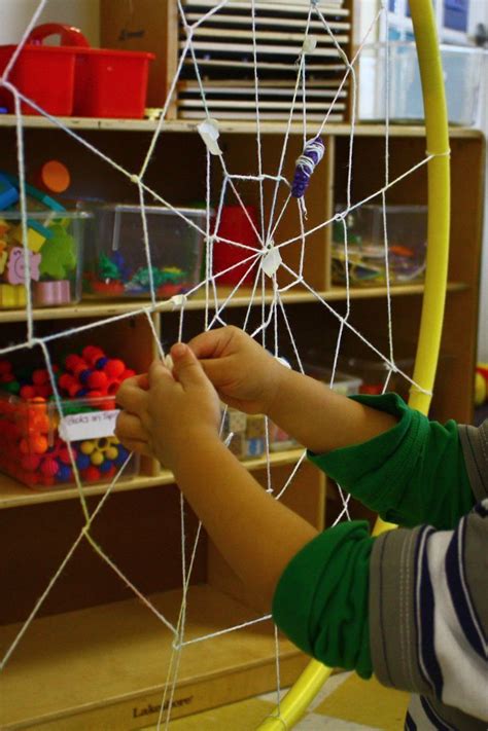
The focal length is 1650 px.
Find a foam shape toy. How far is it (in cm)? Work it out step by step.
Position in the image: (58, 254)
Endpoints: (54, 279), (62, 226)
Size in the image = √((62 - 54)² + (279 - 226)²) = 54 px
True size ≈ 10.7 cm
Depth = focal length × true size / size in the image = 1650 × 10.7 / 54 = 326.9 cm
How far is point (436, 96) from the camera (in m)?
3.21
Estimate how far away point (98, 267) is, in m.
3.42
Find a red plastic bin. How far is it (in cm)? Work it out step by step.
Position in the image: (111, 83)
Endpoints: (74, 94), (148, 72)
Size in the image = √((148 - 74)² + (94 - 72)²) = 77 px
True size ≈ 15.6 cm
Depth = focal length × true size / size in the image = 1650 × 15.6 / 77 = 334.3 cm
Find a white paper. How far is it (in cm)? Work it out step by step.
Position in the image: (89, 426)
Endpoints: (59, 430), (116, 418)
Size in the image = √((116 - 59)² + (430 - 418)²) = 58 px
True size ≈ 12.2 cm
Depth = focal length × true size / size in the image = 1650 × 12.2 / 58 = 347.1 cm
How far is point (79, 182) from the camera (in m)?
3.80
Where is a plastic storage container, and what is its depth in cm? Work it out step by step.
Position in the image: (411, 85)
Endpoints: (359, 82), (480, 83)
Size in the image = √((480 - 359)² + (83 - 82)²) = 121 px
True size ≈ 29.5 cm
Depth = focal length × true size / size in the image = 1650 × 29.5 / 121 = 402.3 cm
